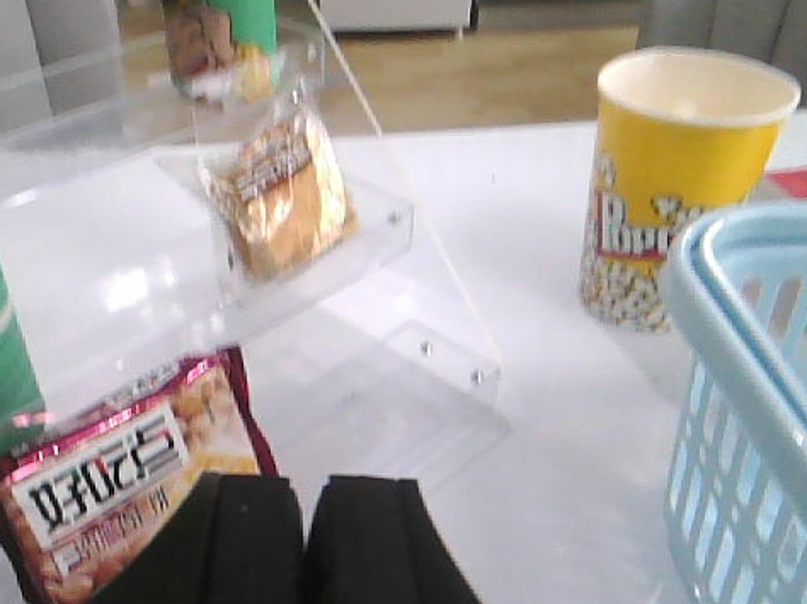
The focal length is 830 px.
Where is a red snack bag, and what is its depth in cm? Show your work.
Position in the image: (79, 499)
Opposite edges: (7, 552), (247, 403)
Span in the image = √((247 - 7)² + (552 - 403)²) = 282 px
True span ≈ 13.2 cm
Distance = focal length · true span / span in the image = 830 · 13.2 / 282 = 38.9 cm
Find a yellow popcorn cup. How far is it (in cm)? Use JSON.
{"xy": [688, 125], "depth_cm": 49.4}
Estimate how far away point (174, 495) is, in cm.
40.7
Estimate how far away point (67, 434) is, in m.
0.378
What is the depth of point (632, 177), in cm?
53.8
